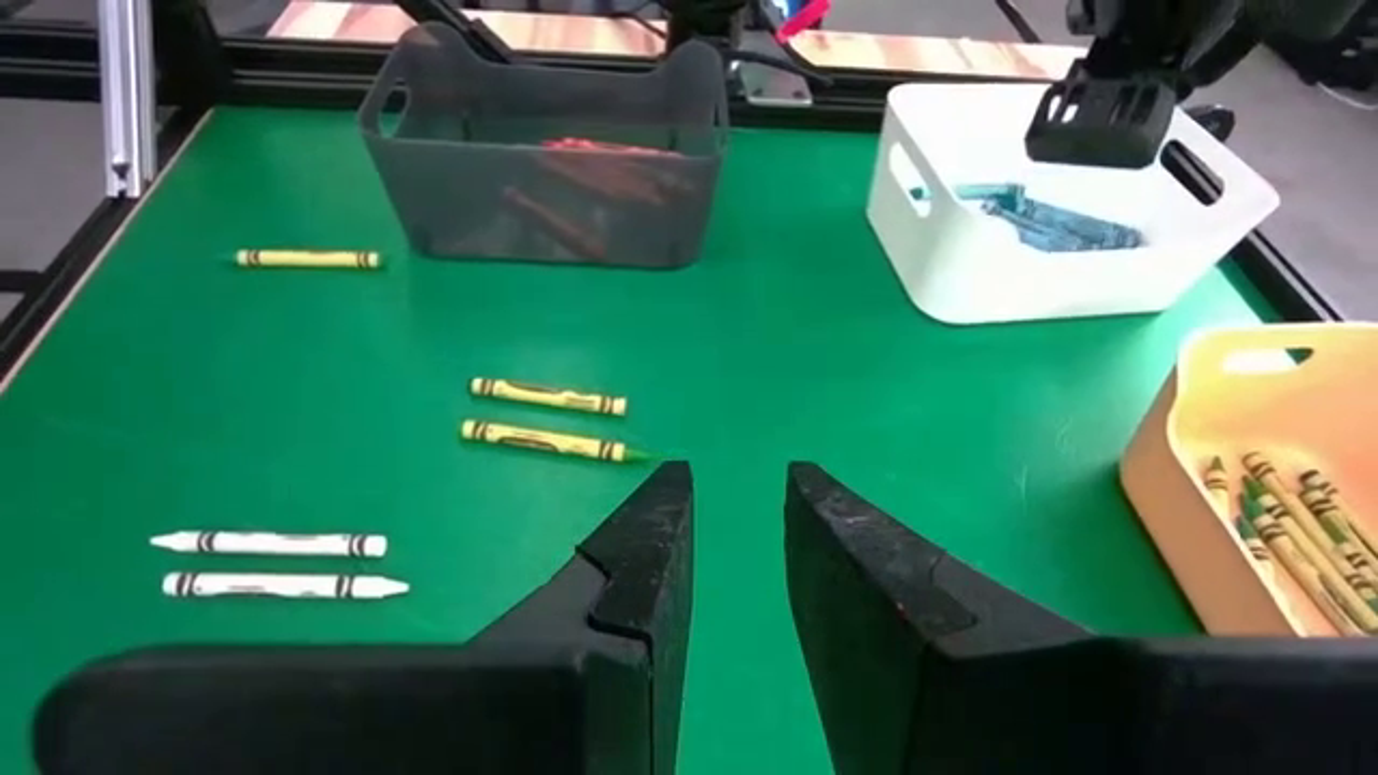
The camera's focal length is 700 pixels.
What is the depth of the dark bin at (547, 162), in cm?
35.3
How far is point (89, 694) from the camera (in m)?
0.033
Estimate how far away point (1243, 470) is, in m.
0.348
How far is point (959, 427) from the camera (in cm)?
36.0
